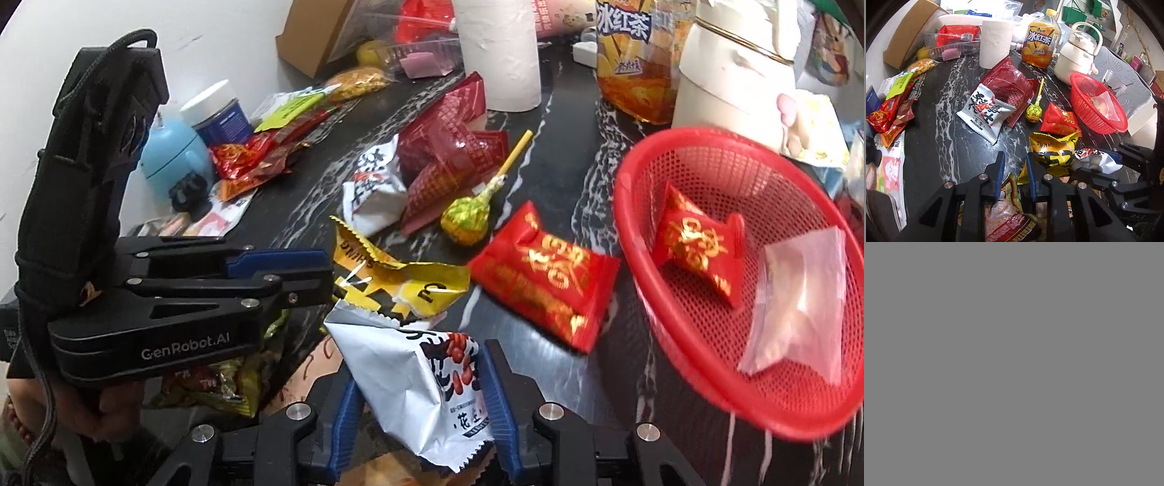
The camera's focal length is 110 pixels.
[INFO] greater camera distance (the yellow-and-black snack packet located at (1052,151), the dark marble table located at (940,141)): the dark marble table
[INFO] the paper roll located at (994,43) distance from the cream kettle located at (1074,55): 19.2 cm
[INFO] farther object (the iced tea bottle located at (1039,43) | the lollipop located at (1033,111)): the iced tea bottle
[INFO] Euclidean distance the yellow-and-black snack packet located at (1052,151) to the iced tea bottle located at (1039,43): 29.9 cm
